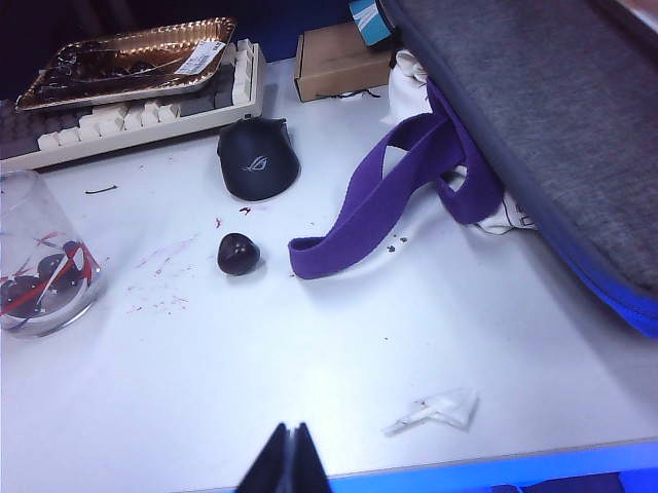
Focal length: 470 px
(1) what's the forward distance to the cherry from the fingertips along the tool axis
I need it in inches. Roughly is fine.
Solution: 8 inches
(2) After a 14 inches push forward along its pointing axis, is the end effector still shy of the purple strap?
Solution: No
(3) Straight-line distance, gripper fingertips to the black mouse? I need it in inches. Roughly is fine.
Solution: 13 inches
